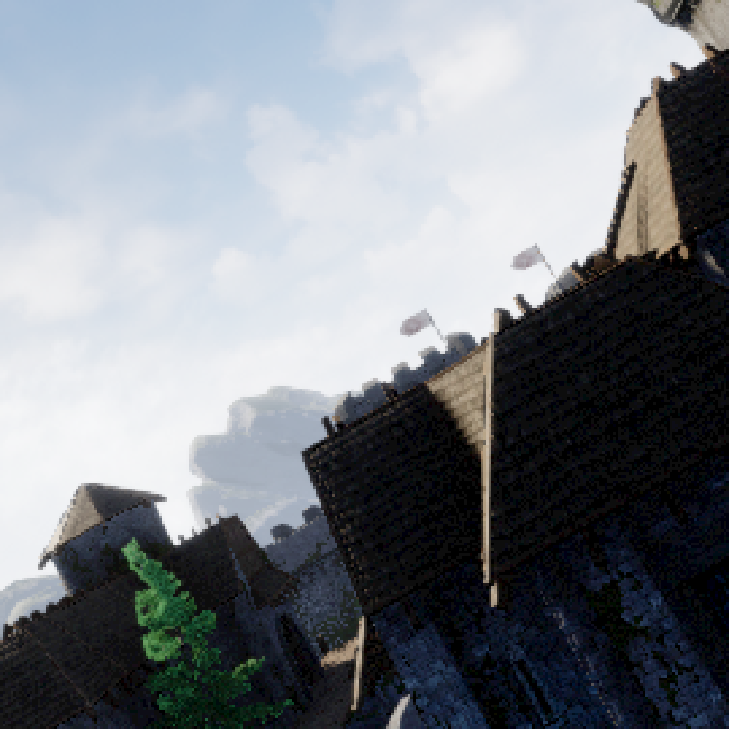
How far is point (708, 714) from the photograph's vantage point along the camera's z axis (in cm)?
1373

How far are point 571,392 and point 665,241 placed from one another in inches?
199

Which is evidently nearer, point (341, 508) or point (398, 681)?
point (341, 508)

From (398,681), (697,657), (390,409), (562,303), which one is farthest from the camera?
(398,681)

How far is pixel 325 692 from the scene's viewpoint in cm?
4261

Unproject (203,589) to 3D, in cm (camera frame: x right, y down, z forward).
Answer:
(-754, 1012, 4200)

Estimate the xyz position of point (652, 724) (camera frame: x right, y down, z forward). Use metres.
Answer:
(4.24, 5.20, 13.98)

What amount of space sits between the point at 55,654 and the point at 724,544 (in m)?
24.8

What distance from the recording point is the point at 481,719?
1697 cm

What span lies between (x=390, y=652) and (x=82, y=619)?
2170 cm

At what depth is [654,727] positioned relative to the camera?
1398cm

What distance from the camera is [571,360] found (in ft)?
50.0

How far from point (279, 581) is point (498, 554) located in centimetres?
3323

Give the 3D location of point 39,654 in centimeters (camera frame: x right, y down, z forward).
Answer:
(-1123, 969, 3119)

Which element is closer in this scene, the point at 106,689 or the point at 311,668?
the point at 106,689

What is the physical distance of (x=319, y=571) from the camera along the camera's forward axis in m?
70.2

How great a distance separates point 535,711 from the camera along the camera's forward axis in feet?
55.8

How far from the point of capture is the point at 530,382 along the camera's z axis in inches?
602

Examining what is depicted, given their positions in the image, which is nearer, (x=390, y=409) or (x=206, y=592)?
(x=390, y=409)

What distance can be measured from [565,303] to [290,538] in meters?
56.8

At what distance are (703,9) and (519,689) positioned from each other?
36195 millimetres

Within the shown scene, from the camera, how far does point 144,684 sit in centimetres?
3199

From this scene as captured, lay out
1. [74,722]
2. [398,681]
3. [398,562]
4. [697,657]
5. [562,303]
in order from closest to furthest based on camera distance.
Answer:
[697,657] → [562,303] → [398,562] → [74,722] → [398,681]
